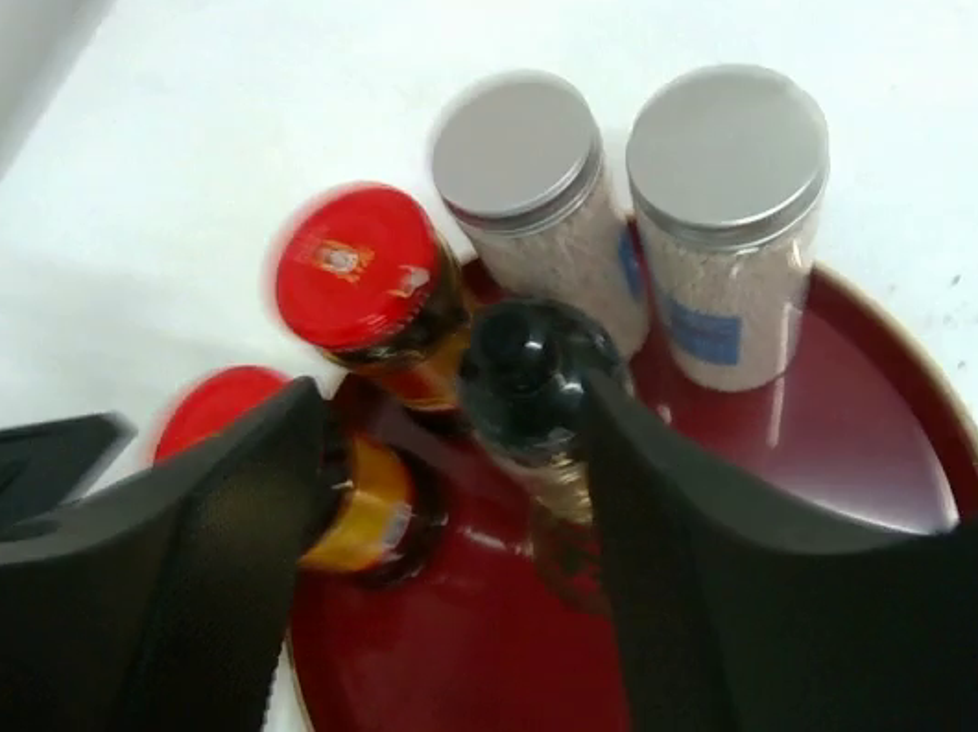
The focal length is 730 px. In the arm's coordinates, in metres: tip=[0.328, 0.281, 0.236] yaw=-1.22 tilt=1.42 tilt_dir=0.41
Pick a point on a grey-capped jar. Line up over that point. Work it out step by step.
Grey-capped jar: at (521, 179)
Where the gripper would land: (622, 566)
Error right in the picture ≈ 0.003 m
Error up in the picture ≈ 0.095 m
Picture right, in the arm's axes = (cos(yaw), sin(yaw)) = (cos(-1.22), sin(-1.22)) = (0.344, -0.939)
Picture up, in the arm's axes = (-sin(yaw), cos(yaw)) = (0.939, 0.344)
Move = error right × picture right + error up × picture up = 0.003 × (0.344, -0.939) + 0.095 × (0.939, 0.344) = (0.090, 0.030) m
Goal = tip + move = (0.328, 0.281) + (0.090, 0.030) = (0.418, 0.311) m
Length of the move = √(0.090² + 0.030²) = 0.095 m
Lined up before moving (within 0.02 m)? 0.095 ≥ 0.02, so no
